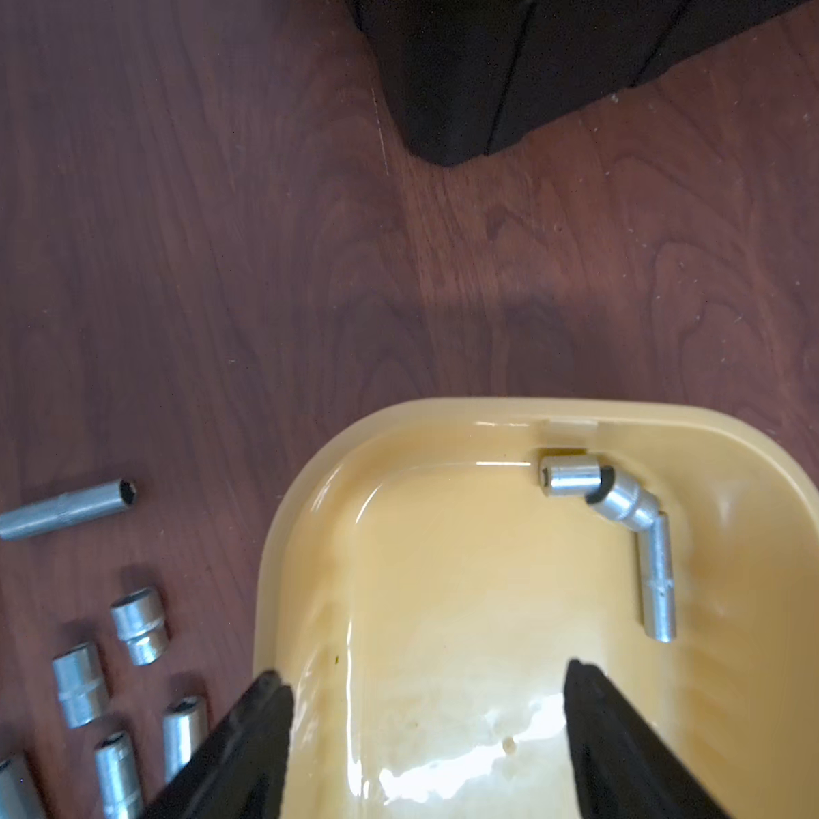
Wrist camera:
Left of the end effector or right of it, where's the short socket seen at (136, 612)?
left
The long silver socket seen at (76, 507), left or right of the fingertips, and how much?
left: 13.8 cm
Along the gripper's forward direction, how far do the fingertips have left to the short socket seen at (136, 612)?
6.0 cm
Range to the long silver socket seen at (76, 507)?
17.7 cm
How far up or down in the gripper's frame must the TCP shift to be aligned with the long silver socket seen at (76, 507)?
down: 2.1 cm
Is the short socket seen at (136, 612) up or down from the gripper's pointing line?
down
